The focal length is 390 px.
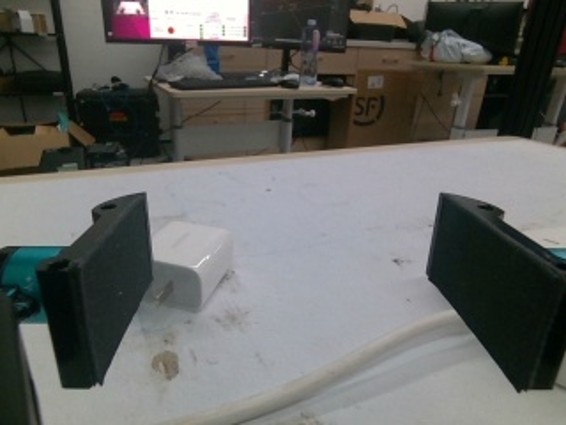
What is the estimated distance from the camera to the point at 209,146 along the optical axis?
6.329 feet

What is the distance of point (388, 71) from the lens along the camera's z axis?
258.4 centimetres

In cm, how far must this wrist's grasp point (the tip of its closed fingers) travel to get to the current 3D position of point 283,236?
17.8

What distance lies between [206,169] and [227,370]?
0.294m

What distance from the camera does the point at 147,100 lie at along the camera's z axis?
265.7cm

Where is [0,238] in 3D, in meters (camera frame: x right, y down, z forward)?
(-0.201, 0.018, 0.258)

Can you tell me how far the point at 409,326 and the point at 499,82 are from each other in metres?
3.178

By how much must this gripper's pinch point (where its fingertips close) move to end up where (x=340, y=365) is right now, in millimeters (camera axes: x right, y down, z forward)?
(23, 60, 57)

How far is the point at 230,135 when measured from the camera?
1951mm

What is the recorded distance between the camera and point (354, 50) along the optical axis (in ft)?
8.931

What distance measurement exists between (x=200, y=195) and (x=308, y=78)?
1.467 metres

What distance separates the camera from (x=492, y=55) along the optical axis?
8.598 feet

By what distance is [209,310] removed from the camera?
8.10 inches

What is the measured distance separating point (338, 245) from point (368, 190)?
12.9 centimetres

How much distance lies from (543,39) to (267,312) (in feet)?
5.018

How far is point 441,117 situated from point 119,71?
2424 mm

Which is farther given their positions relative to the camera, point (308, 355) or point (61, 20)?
point (61, 20)

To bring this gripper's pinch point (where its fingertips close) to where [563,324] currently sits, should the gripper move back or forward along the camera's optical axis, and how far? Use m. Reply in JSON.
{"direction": "back", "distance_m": 0.044}

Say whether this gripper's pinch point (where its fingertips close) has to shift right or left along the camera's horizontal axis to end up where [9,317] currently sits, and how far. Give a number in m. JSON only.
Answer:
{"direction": "left", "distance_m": 0.044}

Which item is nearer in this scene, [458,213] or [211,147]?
[458,213]

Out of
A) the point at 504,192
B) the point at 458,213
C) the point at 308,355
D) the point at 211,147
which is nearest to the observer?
the point at 458,213

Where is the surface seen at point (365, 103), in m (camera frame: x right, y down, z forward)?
(0.543, -0.725, 2.600)

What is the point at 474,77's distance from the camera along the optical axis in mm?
2341

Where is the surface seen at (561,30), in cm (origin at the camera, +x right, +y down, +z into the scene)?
(90.1, -58.9, 130.3)

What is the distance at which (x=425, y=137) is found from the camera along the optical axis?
2873 millimetres

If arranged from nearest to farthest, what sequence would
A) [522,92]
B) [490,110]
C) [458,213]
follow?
[458,213]
[522,92]
[490,110]
